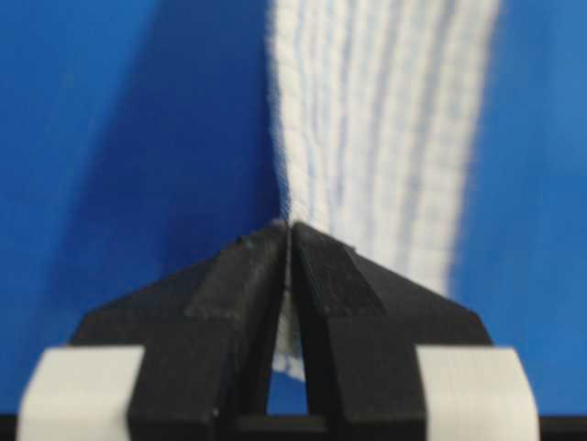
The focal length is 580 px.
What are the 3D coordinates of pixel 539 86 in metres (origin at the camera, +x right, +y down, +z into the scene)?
(0.131, -0.067, 0.297)

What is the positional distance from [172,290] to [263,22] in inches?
7.29

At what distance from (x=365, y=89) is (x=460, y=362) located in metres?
0.186

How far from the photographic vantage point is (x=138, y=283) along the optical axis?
230 mm

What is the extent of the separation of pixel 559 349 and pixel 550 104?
4.81 inches

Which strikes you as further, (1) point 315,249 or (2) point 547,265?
(2) point 547,265

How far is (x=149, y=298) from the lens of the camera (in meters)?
0.103

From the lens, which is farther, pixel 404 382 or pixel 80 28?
pixel 80 28

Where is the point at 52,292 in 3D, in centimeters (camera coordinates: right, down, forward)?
(-8.8, 2.9, 22.2)

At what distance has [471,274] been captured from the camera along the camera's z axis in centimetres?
26.7

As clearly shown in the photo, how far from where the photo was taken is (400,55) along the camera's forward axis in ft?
0.848

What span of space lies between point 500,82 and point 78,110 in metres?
0.201

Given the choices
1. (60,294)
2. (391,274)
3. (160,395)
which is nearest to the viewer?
(160,395)

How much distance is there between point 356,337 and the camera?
0.089m

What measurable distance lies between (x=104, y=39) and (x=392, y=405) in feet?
0.712

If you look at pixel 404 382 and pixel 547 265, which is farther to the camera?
pixel 547 265

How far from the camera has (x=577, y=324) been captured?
0.900 feet

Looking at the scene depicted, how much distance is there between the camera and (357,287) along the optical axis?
10.7cm

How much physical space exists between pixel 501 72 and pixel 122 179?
192 mm

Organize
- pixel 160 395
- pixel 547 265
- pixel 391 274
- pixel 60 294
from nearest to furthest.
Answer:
pixel 160 395, pixel 391 274, pixel 60 294, pixel 547 265

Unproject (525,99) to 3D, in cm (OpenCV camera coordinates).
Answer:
(12.2, -5.9, 29.3)

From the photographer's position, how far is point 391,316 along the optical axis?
9.3cm

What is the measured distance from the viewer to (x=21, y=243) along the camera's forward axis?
0.223 m
